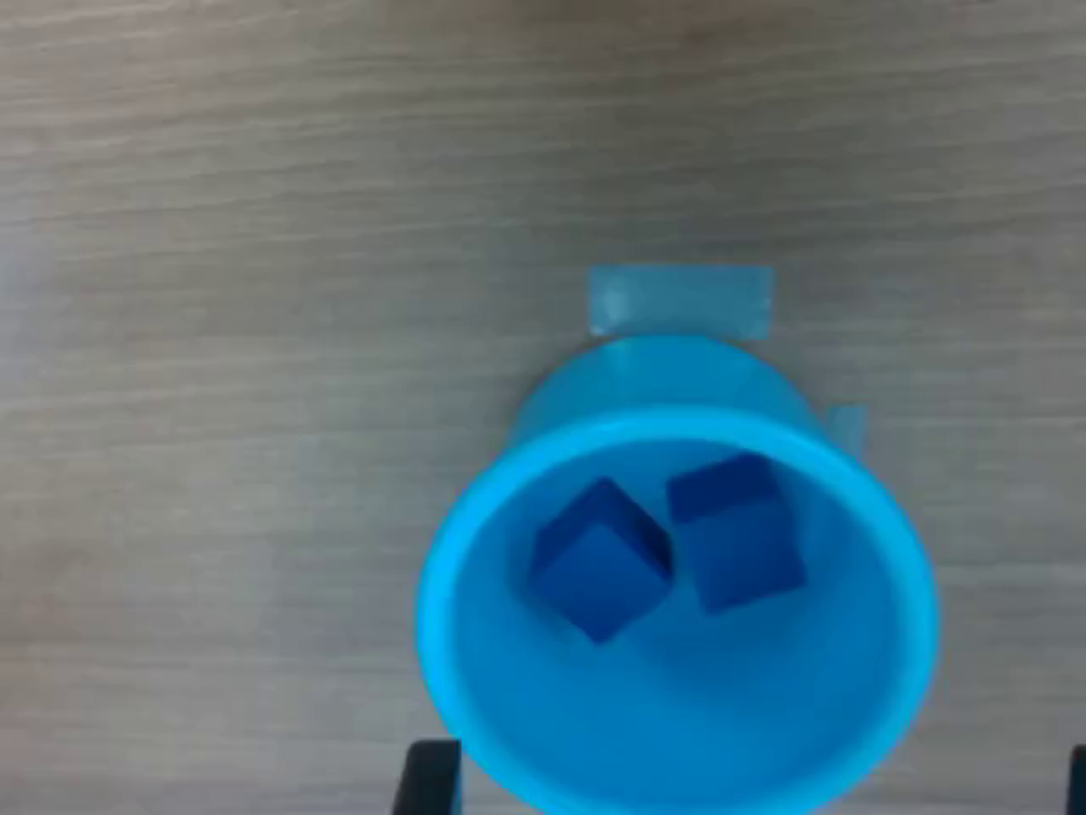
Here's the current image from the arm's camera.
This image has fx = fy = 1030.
Prompt: Find the true width of the cube at (601, 559). Use cm.
Response: It measures about 3.3 centimetres.

Prompt: Please report the distance between the lens and the cube at (601, 559). Use cm.
Response: That's 25.2 centimetres.

Prompt: Please tell me the depth of the blue bin as seen from the camera. Use cm.
Response: It's 23.8 centimetres away.

Prompt: How far from the cube at (601, 559) is the blue bin at (755, 708)? Use cm.
Response: Just about 4.9 centimetres.

